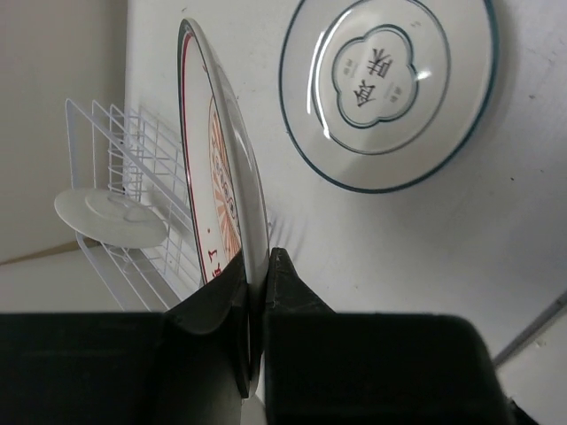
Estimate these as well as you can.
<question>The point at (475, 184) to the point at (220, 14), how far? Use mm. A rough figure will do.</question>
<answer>Approximately 355 millimetres</answer>
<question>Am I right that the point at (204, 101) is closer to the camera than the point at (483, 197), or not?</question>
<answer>Yep</answer>
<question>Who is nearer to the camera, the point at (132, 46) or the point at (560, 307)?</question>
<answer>The point at (560, 307)</answer>
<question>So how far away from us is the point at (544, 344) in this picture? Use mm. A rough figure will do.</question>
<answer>Approximately 264 millimetres</answer>
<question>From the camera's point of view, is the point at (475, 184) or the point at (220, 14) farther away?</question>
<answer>The point at (220, 14)</answer>
